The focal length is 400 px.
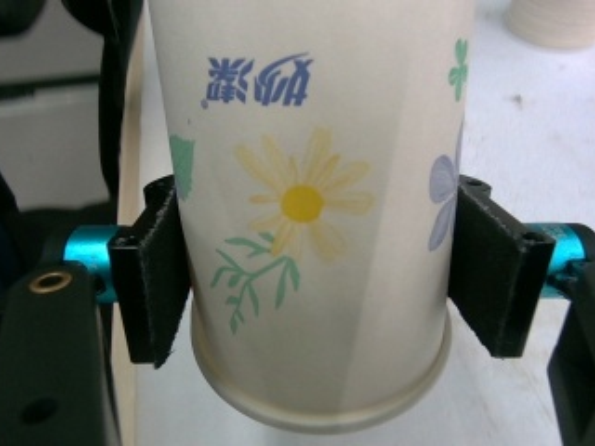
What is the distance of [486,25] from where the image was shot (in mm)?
342

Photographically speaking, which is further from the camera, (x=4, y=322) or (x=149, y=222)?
(x=149, y=222)

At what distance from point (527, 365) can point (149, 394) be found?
0.532ft

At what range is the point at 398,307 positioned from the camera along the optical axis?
8.4 cm

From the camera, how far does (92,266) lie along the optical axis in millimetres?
79

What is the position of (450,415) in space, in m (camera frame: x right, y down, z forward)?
(0.062, 0.077, 0.164)

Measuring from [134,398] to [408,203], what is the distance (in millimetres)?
150

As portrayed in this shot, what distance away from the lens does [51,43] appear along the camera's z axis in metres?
1.595

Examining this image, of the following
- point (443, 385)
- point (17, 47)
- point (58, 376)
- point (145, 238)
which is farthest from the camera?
point (17, 47)

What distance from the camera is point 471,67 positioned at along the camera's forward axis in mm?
305

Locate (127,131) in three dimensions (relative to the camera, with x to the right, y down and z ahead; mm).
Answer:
(-117, -63, 270)

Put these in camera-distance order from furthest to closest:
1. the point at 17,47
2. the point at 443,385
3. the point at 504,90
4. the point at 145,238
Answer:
the point at 17,47 → the point at 504,90 → the point at 443,385 → the point at 145,238

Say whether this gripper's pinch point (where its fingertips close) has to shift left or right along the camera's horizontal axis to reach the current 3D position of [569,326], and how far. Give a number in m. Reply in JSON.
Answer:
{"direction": "right", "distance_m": 0.045}

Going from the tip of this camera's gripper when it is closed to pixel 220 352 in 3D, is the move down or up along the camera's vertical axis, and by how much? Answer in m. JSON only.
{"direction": "down", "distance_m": 0.022}

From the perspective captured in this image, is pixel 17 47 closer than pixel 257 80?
No

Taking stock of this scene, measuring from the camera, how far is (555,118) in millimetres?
271

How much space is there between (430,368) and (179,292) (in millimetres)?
63

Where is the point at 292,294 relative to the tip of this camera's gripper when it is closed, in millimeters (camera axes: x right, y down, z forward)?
(-5, 6, -32)

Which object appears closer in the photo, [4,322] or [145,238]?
[4,322]

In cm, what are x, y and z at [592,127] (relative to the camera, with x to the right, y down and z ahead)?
(18.8, -6.1, 26.4)

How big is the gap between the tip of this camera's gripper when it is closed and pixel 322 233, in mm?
37

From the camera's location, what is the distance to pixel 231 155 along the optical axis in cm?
7.3

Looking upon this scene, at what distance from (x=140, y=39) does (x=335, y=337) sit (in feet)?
1.126

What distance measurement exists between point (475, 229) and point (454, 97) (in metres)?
0.031

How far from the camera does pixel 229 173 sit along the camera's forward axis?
75mm

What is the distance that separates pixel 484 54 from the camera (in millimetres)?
316

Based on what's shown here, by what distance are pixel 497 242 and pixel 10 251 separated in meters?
0.350
